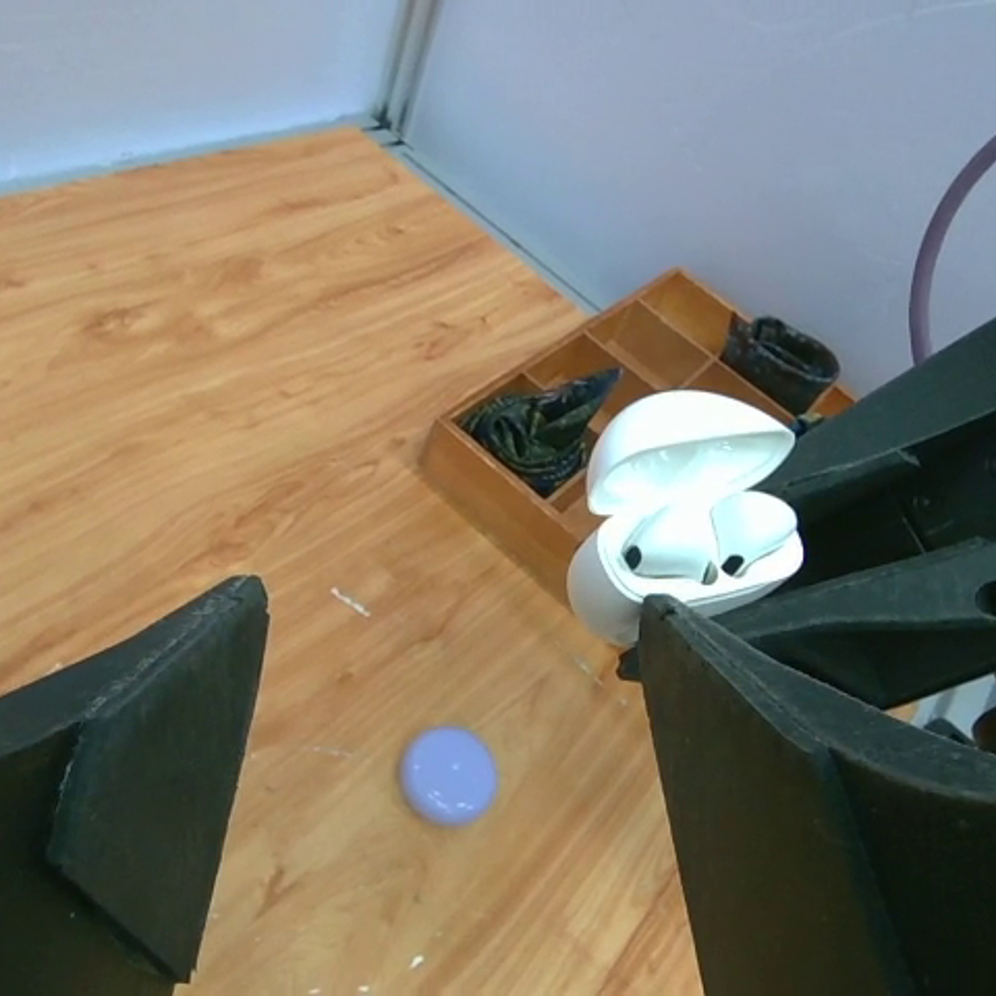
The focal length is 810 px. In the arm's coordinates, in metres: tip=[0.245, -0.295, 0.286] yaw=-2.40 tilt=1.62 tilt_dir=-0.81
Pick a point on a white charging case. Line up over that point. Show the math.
White charging case: pixel (702, 447)
Where the gripper would land: (266, 962)
Offset right in the picture ≈ 0.042 m
Offset up in the picture ≈ 0.027 m
Picture right, in the arm's axes = (cos(yaw), sin(yaw)) = (cos(-2.40), sin(-2.40)) = (-0.737, -0.675)
Picture up, in the arm's axes = (-sin(yaw), cos(yaw)) = (0.675, -0.737)
Move = offset right * picture right + offset up * picture up = 0.042 * (-0.737, -0.675) + 0.027 * (0.675, -0.737) = (-0.013, -0.048) m
New position = tip + move = (0.245, -0.295) + (-0.013, -0.048) = (0.232, -0.343) m
Distance to move = sqrt((-0.013)^2 + (-0.048)^2) = 0.050 m
Lined up to begin with (within 0.02 m)? 0.050 >= 0.02, so no
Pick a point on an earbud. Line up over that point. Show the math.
Earbud: pixel (754, 523)
Where the gripper would land: (266, 962)
Offset right in the picture ≈ 0.055 m
Offset up in the picture ≈ 0.017 m
Picture right, in the arm's axes = (cos(yaw), sin(yaw)) = (cos(-2.40), sin(-2.40)) = (-0.737, -0.675)
Picture up, in the arm's axes = (-sin(yaw), cos(yaw)) = (0.675, -0.737)
Move = offset right * picture right + offset up * picture up = 0.055 * (-0.737, -0.675) + 0.017 * (0.675, -0.737) = (-0.029, -0.050) m
New position = tip + move = (0.245, -0.295) + (-0.029, -0.050) = (0.216, -0.345) m
Distance to move = sqrt((-0.029)^2 + (-0.050)^2) = 0.058 m
Lined up to begin with (within 0.02 m)? 0.058 >= 0.02, so no
